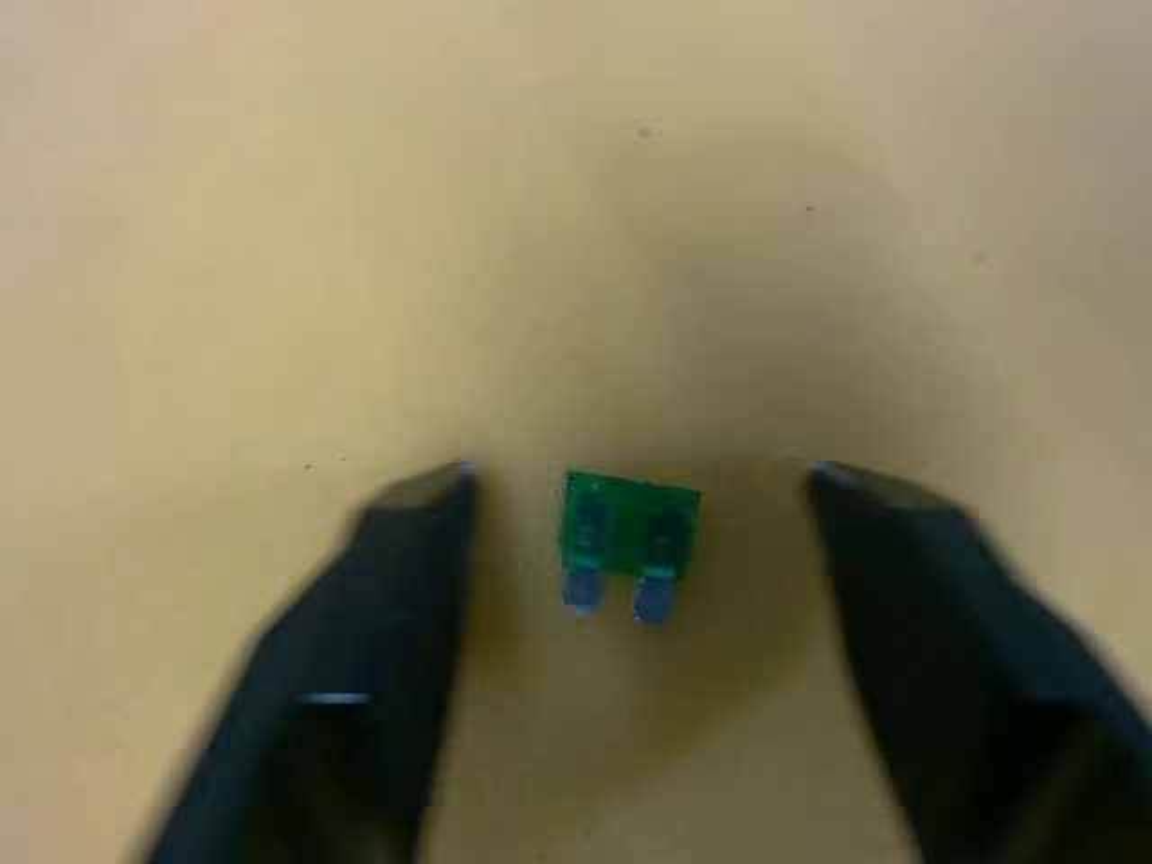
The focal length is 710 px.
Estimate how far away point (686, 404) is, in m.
0.109
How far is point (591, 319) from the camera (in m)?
0.113
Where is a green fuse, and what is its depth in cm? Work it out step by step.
Location: (625, 537)
Edges: (560, 538), (690, 558)
Apparent span = sqrt((690 - 560)**2 + (558 - 538)**2) = 132 px
Physical span ~ 1.8 cm
Depth = focal length * physical span / apparent span = 710 * 1.8 / 132 = 9.7 cm
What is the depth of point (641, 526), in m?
0.096
